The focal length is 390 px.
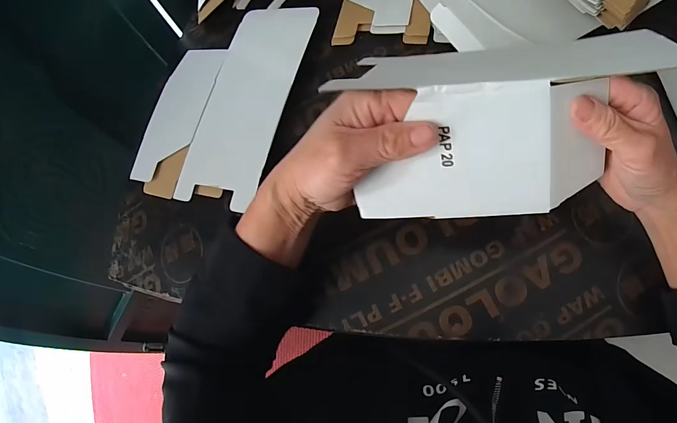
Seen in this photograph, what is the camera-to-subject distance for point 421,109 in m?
0.227

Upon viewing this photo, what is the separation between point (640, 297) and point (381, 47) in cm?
37.1

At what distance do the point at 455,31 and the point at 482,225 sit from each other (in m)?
0.193

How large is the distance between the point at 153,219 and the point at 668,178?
49.3 cm

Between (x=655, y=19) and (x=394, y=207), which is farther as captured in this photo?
(x=655, y=19)

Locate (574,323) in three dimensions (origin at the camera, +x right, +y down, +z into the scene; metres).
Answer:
(0.195, 0.102, 0.279)

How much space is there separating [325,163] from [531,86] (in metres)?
0.133

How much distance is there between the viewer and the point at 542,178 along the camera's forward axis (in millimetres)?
223

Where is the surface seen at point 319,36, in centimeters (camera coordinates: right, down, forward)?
(-3.1, -19.9, 42.2)

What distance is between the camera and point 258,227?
0.285 meters

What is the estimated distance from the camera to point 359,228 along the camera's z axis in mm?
358

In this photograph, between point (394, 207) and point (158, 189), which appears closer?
point (394, 207)

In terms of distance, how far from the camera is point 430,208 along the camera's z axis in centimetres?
26.1

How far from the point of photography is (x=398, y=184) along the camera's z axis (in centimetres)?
25.9

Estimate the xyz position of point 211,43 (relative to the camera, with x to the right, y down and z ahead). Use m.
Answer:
(-0.187, -0.218, 0.481)

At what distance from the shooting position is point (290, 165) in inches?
10.13

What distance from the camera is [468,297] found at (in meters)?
0.315

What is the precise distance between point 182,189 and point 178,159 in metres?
0.040

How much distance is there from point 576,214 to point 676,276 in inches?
4.36

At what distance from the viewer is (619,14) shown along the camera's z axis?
0.255 meters
